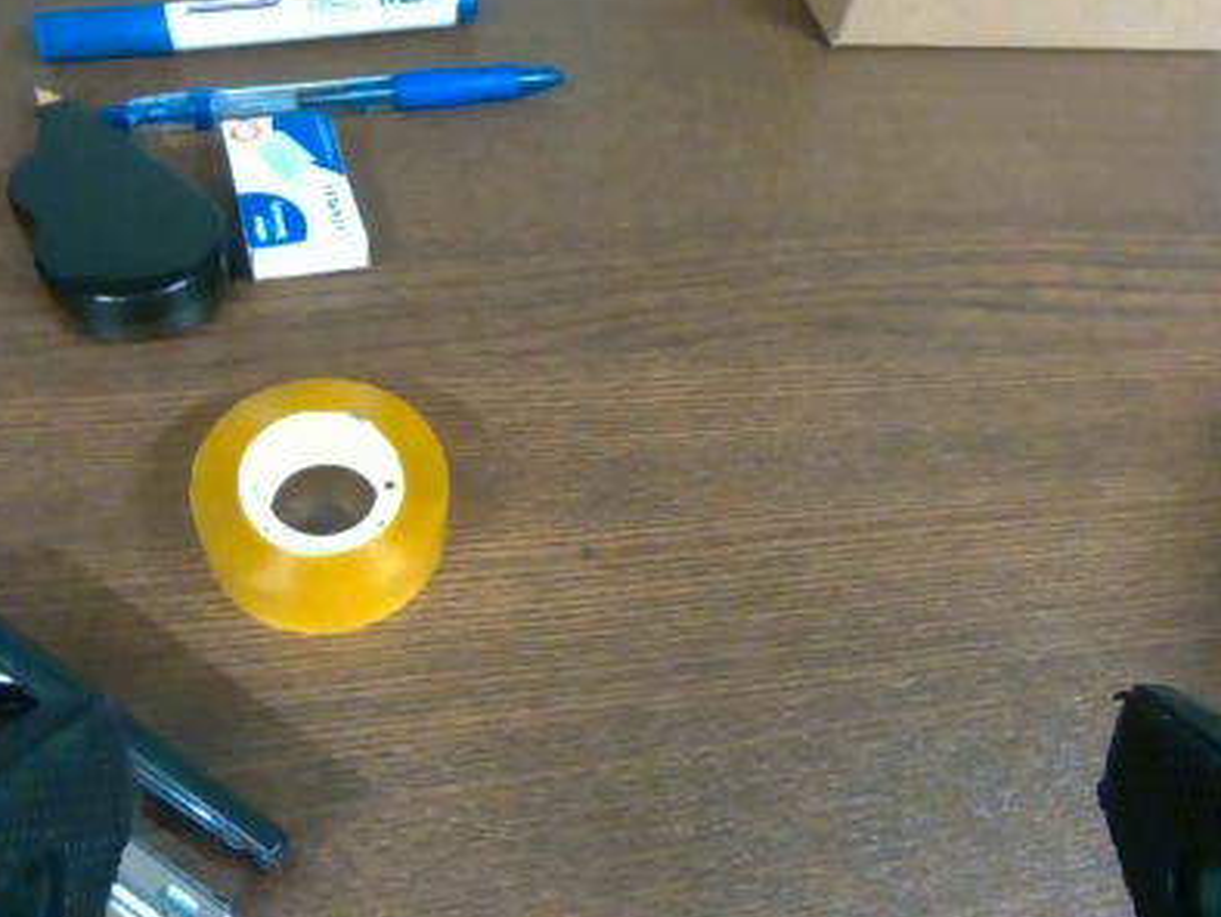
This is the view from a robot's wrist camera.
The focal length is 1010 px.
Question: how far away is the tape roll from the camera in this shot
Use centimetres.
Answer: 20.7 centimeters

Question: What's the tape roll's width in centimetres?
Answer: 5.2 centimeters

